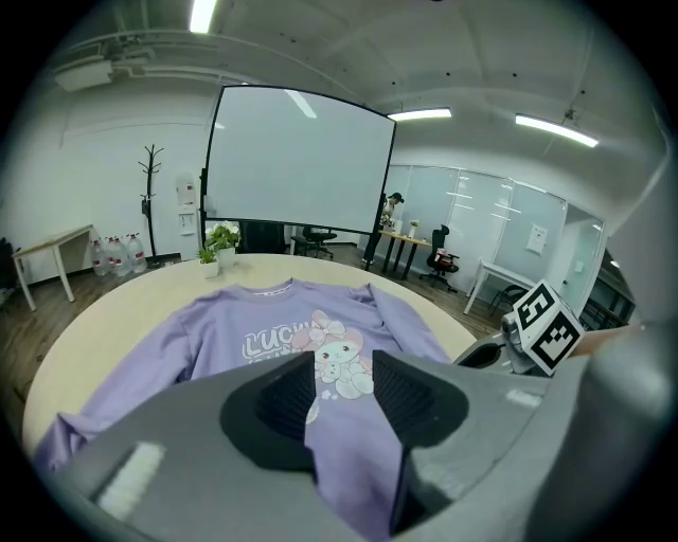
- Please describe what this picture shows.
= A fisheye view from above a gripper shows a garment laid out on a round table in an office, with a large white screen, potted plants, desks and a person in the background.
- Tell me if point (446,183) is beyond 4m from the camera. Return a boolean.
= false
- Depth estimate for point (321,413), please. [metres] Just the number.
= 0.14
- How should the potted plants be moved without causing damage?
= Each one should be held by its pot and kept upright, rather than being pulled by its leaves.
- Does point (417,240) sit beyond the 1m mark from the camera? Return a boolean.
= true
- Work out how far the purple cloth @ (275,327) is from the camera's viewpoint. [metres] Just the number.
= 0.27
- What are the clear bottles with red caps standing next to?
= The bottles stand on the floor between a small table and a black coat stand.
